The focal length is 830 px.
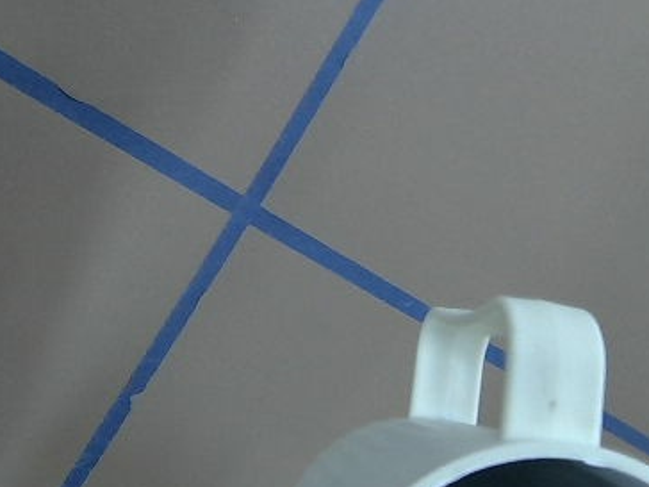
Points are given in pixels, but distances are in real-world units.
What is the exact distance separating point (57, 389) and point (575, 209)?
0.938 ft

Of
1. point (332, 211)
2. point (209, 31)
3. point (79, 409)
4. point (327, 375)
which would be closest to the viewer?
point (209, 31)

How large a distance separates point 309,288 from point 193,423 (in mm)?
87

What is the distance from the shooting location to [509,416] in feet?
0.547

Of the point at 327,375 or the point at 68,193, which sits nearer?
the point at 68,193

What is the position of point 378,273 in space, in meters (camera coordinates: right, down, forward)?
(0.027, 0.015, 0.422)

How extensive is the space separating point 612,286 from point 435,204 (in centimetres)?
13.7

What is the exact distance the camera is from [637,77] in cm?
45.4

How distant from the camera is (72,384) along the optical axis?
14.49 inches

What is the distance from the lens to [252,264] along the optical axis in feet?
1.277

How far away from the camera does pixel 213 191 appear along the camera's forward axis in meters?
0.369

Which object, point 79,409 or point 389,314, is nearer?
point 79,409

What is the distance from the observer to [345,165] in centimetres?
39.4

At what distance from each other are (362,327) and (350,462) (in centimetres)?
23.6

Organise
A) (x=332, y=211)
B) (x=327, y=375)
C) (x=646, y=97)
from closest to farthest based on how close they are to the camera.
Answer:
(x=332, y=211) < (x=327, y=375) < (x=646, y=97)

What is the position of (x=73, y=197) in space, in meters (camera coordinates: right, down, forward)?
(-0.106, -0.020, 0.343)

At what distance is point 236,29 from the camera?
351mm

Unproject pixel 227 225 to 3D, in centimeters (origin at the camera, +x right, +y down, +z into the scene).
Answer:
(-4.5, -0.8, 37.8)

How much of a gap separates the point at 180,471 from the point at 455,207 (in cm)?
19.0

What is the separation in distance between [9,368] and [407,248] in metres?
0.199

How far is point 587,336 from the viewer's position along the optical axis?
0.174m

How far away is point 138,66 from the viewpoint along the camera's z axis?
0.337 metres

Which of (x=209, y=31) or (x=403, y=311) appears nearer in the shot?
(x=209, y=31)
